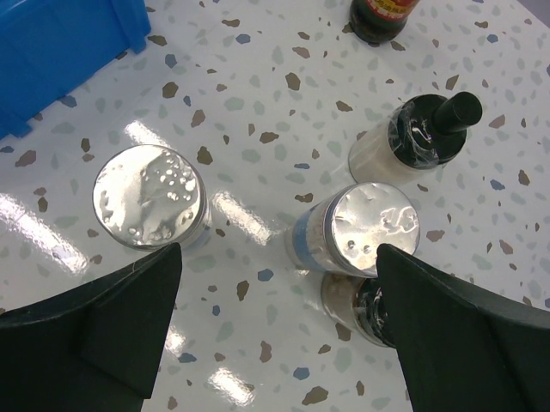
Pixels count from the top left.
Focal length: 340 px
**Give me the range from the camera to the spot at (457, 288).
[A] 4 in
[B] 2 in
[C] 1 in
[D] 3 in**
A

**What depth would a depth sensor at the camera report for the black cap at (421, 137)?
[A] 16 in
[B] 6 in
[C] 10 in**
C

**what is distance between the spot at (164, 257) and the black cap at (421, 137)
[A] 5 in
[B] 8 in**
B

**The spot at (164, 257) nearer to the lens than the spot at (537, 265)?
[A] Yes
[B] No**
A

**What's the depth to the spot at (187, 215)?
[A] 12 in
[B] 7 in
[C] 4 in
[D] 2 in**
B

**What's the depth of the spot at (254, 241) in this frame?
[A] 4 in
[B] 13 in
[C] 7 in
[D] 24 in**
B

